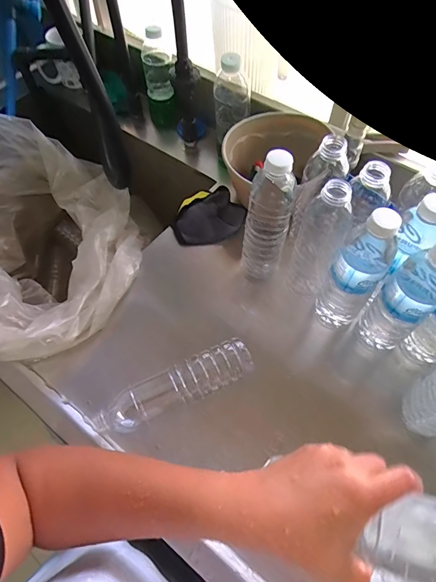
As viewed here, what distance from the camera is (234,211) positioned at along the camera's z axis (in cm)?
67.6

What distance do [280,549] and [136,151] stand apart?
0.709m

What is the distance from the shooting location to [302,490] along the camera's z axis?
28.1 centimetres

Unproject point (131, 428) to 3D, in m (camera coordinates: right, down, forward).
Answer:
(-0.106, 0.170, 0.462)

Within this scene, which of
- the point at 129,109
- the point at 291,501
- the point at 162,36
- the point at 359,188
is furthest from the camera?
the point at 129,109

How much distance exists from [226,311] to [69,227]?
625mm

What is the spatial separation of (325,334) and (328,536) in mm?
321

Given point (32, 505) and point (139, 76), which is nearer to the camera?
point (32, 505)

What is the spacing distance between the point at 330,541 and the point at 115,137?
1.866 ft

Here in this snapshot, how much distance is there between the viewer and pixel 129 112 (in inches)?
33.16

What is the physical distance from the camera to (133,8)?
65.3 cm

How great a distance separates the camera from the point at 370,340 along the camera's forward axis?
54.6 centimetres

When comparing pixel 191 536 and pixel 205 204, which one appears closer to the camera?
pixel 191 536

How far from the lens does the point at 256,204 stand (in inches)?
18.91

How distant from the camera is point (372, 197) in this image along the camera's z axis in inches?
18.05

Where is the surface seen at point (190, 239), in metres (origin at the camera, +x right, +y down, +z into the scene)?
(-0.047, -0.087, 0.628)

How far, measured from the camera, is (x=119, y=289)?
562mm

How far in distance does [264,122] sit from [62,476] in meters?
0.607

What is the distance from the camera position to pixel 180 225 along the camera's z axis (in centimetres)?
63.7

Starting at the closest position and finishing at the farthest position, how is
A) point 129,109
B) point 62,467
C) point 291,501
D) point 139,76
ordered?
1. point 291,501
2. point 62,467
3. point 139,76
4. point 129,109

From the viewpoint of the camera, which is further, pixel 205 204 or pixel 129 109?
pixel 129 109

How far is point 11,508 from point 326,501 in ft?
0.776

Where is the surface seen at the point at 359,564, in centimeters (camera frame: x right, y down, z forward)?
(10.6, 20.5, 28.0)
